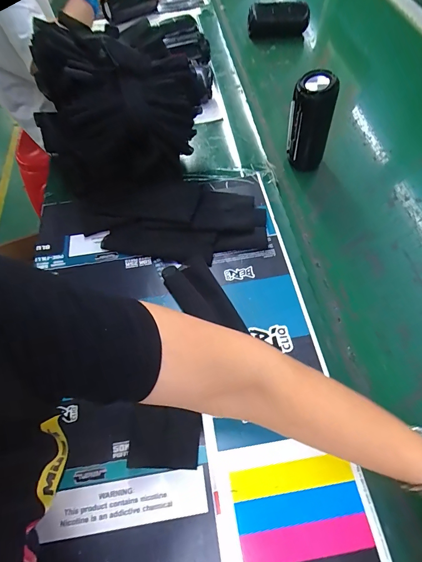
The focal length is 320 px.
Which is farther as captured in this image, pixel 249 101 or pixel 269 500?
pixel 249 101

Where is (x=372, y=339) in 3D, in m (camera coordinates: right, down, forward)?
(0.212, 0.077, 0.423)

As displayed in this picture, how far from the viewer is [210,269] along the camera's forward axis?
467 mm

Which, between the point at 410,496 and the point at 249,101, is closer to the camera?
the point at 410,496

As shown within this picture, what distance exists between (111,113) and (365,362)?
17.50 inches

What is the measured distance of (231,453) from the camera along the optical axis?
0.35 meters

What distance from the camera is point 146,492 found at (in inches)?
13.01

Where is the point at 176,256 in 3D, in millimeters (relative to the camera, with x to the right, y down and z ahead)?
(-51, -35, 470)

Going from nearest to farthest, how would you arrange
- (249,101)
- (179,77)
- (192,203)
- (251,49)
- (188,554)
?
(188,554) → (179,77) → (192,203) → (249,101) → (251,49)

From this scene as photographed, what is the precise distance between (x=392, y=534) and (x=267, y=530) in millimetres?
144

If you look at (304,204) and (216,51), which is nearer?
(304,204)

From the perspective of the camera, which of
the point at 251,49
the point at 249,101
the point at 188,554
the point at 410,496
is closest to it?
the point at 188,554

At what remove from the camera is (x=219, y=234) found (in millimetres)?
478

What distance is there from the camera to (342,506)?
319 mm

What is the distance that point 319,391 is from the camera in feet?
0.89

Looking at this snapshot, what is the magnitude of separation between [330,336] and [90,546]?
0.34 metres

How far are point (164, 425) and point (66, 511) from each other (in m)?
0.12

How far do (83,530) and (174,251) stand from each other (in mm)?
336

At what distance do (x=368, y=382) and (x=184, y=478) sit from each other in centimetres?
24.2

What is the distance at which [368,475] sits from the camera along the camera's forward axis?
36.9 centimetres

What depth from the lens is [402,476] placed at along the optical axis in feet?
0.94

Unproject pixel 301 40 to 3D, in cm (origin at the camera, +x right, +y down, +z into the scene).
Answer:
(20.9, -55.8, 74.3)

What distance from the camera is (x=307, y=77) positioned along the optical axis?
1.487 feet
